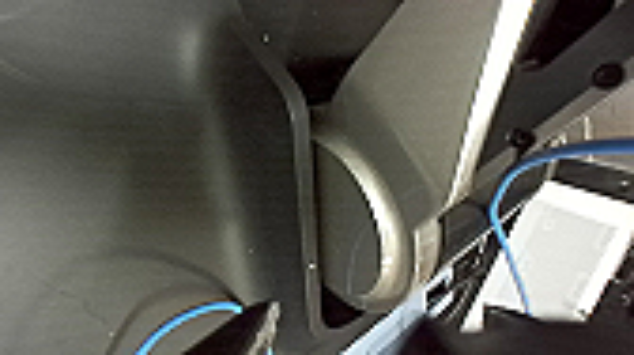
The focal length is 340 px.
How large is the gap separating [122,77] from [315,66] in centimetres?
13.1

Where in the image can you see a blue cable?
(515, 171)

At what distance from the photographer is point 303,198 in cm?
17.6

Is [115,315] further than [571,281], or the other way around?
[571,281]

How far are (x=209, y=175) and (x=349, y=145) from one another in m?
0.077

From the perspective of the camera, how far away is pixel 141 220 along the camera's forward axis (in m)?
0.168

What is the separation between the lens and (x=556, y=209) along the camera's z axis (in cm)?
81.4

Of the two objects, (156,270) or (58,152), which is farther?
(156,270)

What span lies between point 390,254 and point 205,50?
13.3cm

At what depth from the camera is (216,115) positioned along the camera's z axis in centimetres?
17.4

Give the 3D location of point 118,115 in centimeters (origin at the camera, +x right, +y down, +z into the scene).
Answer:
(-8.7, -3.2, 15.1)

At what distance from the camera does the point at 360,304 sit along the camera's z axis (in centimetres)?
19.5

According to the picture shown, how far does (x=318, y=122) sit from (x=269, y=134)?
26 mm

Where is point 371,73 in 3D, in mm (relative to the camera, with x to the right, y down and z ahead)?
(27, -52, 156)

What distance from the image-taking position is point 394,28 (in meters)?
0.146

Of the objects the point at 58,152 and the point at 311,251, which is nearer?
the point at 58,152

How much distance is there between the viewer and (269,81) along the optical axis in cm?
15.8

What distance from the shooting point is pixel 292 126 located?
159mm
